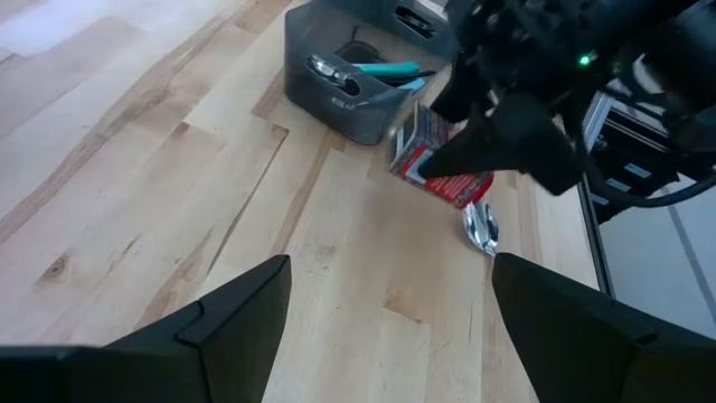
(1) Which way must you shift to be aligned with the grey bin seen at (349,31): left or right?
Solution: left
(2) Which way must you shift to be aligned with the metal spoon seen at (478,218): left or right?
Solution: right
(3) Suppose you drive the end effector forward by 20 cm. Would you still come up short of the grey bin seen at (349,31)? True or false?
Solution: true
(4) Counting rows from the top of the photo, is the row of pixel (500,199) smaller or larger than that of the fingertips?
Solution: smaller
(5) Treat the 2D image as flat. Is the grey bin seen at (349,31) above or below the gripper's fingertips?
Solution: above
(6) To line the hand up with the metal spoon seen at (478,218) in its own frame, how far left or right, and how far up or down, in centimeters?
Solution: 10.6 cm right, then 8.2 cm down
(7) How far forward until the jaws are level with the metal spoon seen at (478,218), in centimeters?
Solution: 24.0 cm
